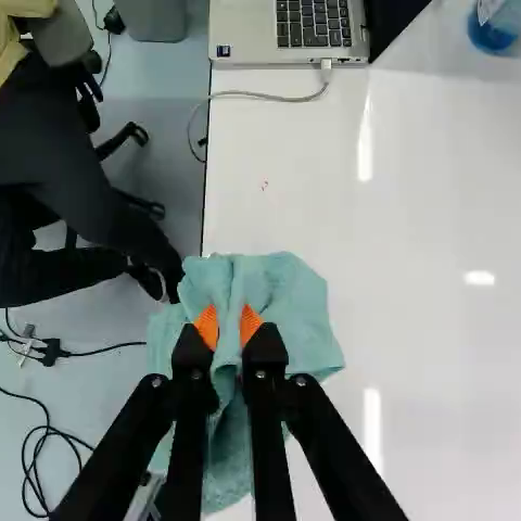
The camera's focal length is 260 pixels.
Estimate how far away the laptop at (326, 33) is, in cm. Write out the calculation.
Actual size ≈ 24.9 cm
Edge pixels: (208, 33), (399, 33)
Apparent size = 399 - 208 = 191 px
Distance from the camera = focal length · actual size / apparent size = 260 · 24.9 / 191 = 33.9 cm
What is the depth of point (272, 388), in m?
0.119
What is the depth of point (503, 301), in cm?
30.4
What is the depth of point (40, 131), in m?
0.527
